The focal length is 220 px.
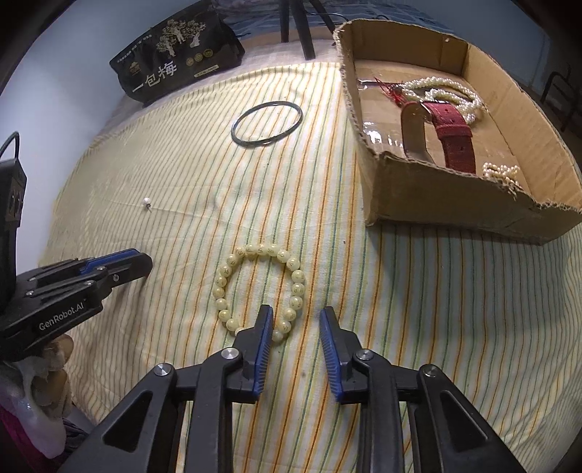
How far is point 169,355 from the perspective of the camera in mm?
130

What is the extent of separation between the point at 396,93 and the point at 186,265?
0.768ft

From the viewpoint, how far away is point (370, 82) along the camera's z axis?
170 mm

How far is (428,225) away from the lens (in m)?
0.12

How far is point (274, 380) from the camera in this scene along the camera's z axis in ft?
0.37

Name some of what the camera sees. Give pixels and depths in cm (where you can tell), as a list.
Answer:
- dark bangle (268, 124)
- cream bead bracelet (233, 259)
- cardboard box (455, 204): 8.0 cm
- red watch strap (451, 135): 7.1 cm
- black printed bag (175, 66)

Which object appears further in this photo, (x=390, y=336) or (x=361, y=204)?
(x=361, y=204)

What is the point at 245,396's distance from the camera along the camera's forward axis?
0.198 feet

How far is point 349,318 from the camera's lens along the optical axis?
11.5cm

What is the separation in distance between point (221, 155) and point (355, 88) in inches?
5.15

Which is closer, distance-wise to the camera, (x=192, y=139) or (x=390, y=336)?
(x=390, y=336)

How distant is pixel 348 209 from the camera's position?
13.5 cm

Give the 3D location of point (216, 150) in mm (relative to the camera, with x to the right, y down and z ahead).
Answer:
(-71, -95, 183)

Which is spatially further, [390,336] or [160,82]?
[160,82]

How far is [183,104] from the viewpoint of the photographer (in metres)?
0.24

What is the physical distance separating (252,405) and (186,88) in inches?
17.37

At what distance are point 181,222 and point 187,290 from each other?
58 millimetres

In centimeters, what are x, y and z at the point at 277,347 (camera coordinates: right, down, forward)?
(-0.9, 5.4, 11.9)
